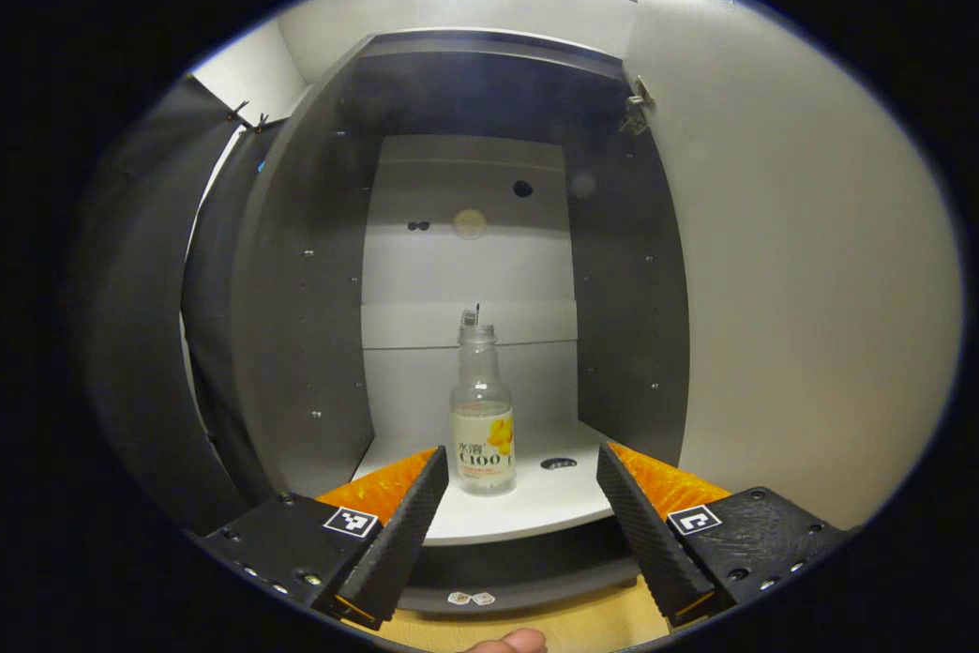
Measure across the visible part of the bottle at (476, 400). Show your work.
Real size ≈ 5.9 cm
Edges: (451, 402), (511, 399)
Size in pixels = √((511 - 451)² + (402 - 399)²) = 60 px
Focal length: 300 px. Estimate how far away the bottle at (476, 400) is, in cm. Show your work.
Depth = focal length × real size / size in pixels = 300 × 5.9 / 60 = 29.5 cm
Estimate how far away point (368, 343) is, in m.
0.411
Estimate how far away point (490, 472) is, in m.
0.263
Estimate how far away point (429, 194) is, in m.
0.451
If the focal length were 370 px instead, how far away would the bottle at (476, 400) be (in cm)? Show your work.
Depth = focal length × real size / size in pixels = 370 × 5.9 / 60 = 36.4 cm
